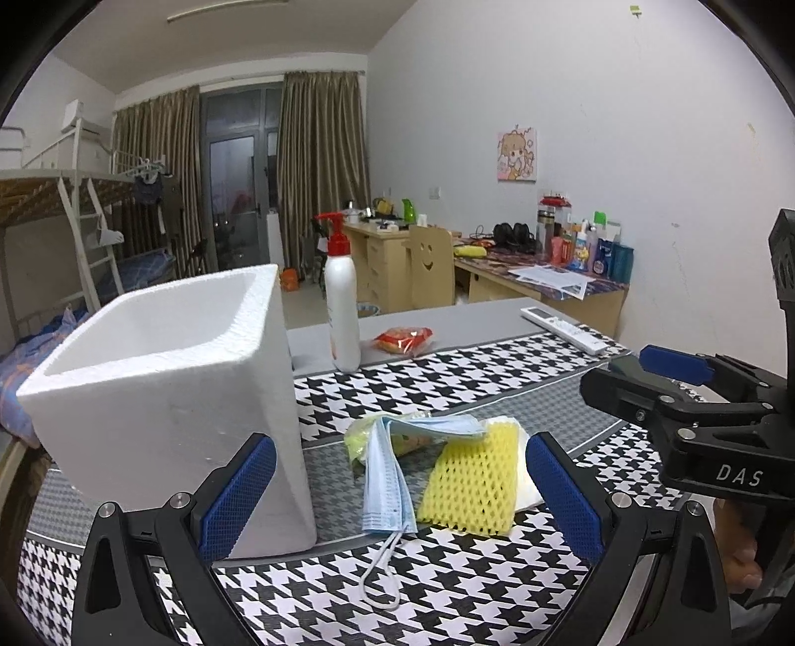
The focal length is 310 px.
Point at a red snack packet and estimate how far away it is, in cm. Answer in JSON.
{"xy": [410, 342], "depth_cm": 42.8}
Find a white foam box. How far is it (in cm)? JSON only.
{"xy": [155, 391], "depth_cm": 9.6}
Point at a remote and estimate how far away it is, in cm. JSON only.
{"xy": [575, 335], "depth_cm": 46.3}
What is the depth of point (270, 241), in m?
3.391
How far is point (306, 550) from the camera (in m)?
0.179
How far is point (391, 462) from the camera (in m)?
0.207
